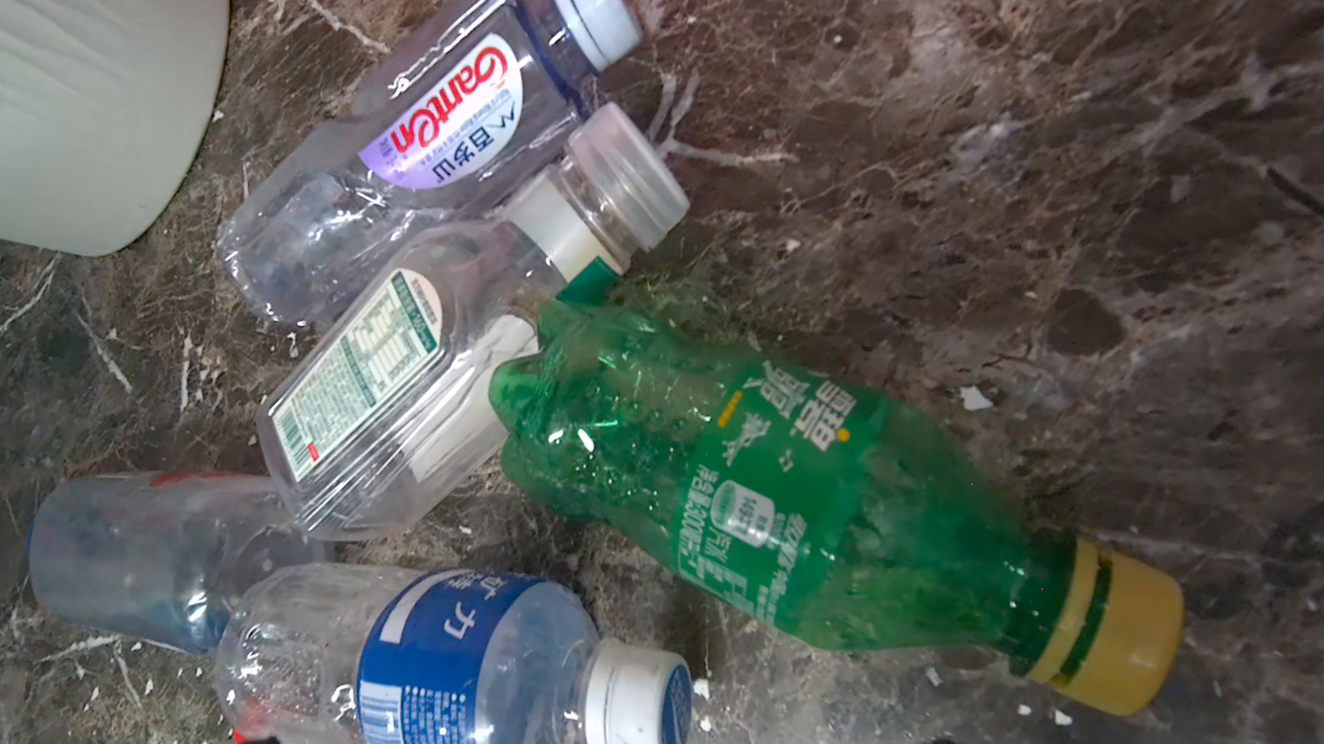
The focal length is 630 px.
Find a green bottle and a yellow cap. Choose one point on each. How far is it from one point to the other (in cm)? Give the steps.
Green bottle: pixel (807, 499), depth ≈ 13.4 cm
Yellow cap: pixel (1117, 631), depth ≈ 12.2 cm
Difference in the image plane ≈ 6.1 cm
Depth difference = 13.4 − 12.2 = 1.2 cm
Total distance = √(difference in the image plane² + depth difference²) = √(6.1² + 1.2²) = 6.2 cm
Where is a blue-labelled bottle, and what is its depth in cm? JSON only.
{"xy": [459, 666], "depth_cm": 17.2}
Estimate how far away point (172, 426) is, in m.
0.35
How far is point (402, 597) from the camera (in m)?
0.20
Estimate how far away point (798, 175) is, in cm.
20.1
